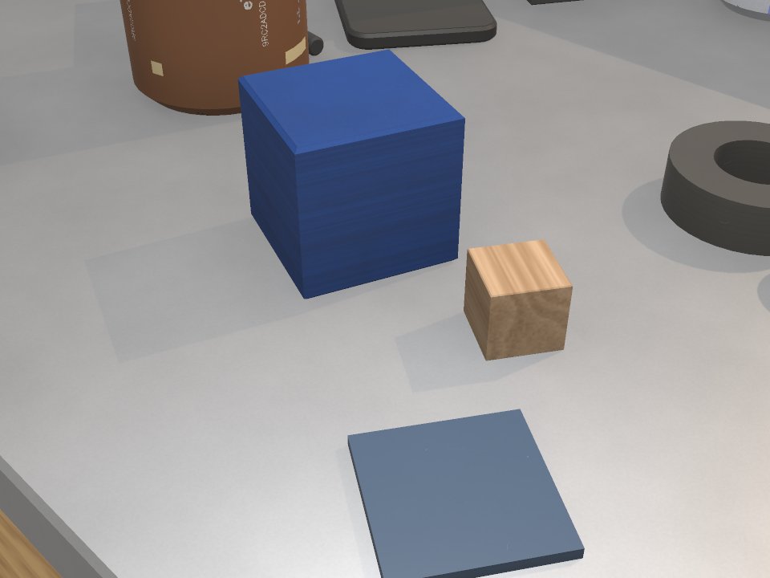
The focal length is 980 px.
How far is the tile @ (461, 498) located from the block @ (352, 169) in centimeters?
10.5 cm
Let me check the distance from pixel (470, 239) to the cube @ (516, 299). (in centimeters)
6.7 cm
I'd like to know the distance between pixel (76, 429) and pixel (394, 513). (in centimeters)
9.3 cm
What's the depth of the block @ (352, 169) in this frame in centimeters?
29.2 cm
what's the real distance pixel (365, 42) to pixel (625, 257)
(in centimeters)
19.6 cm
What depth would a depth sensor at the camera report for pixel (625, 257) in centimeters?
33.3 cm
